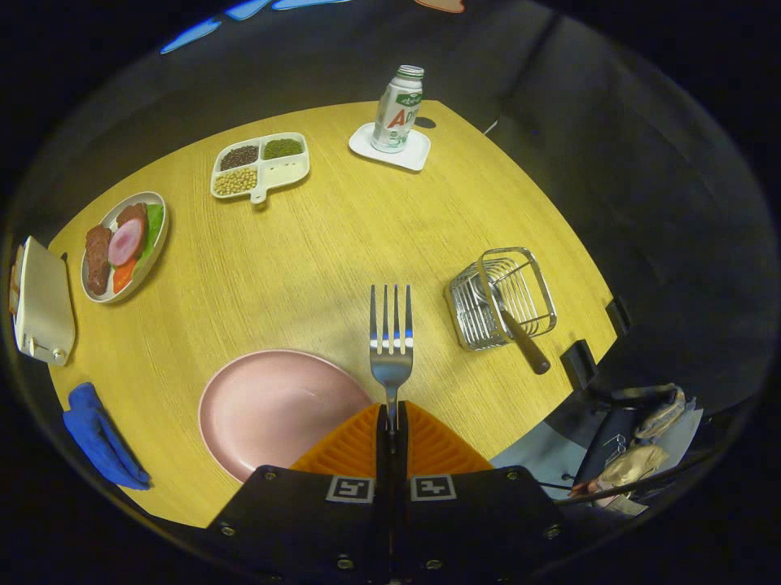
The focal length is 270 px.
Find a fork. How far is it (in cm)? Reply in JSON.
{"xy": [391, 360], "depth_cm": 15.0}
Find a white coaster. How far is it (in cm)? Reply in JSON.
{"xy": [409, 159], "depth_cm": 40.6}
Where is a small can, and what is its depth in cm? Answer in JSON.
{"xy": [383, 134], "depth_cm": 35.5}
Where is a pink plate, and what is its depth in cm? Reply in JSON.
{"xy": [282, 396], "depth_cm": 24.6}
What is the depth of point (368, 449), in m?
0.094
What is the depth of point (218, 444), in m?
0.202
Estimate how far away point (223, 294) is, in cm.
27.3
